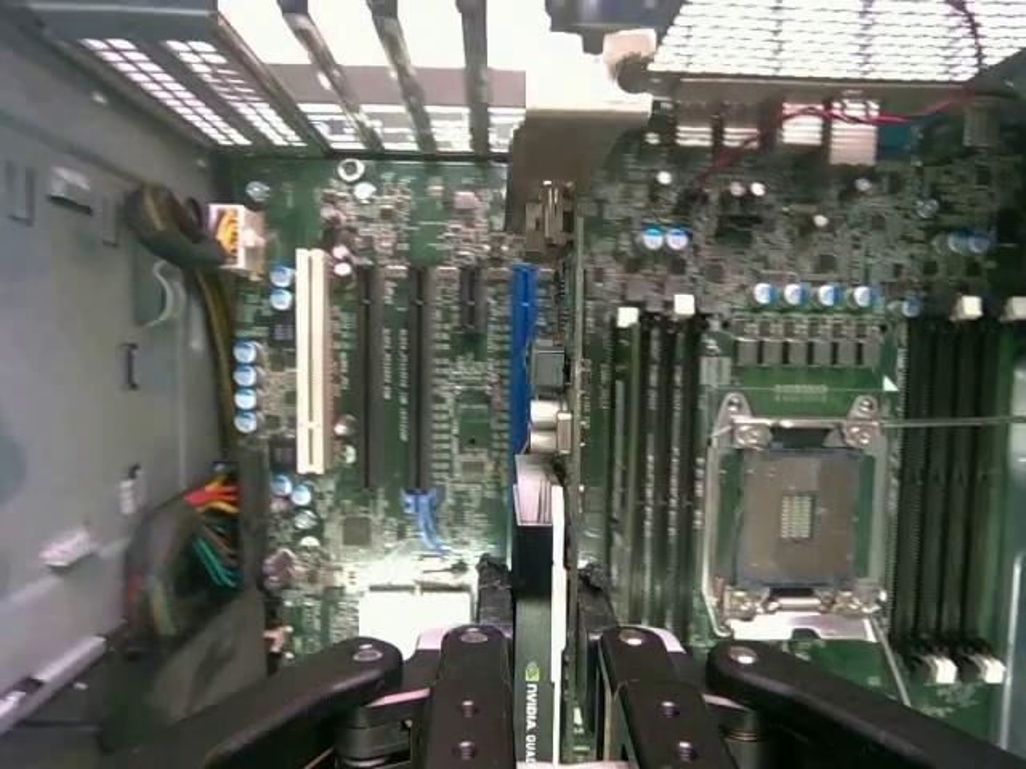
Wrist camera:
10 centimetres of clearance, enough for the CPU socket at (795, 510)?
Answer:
yes
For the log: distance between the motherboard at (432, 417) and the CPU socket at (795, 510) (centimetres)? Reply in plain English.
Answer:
15.6 centimetres or so.
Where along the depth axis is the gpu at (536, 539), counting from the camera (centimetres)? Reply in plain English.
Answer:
Somewhere near 13.2 centimetres.
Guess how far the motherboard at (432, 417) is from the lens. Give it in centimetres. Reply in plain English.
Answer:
I'd say 25.6 centimetres.
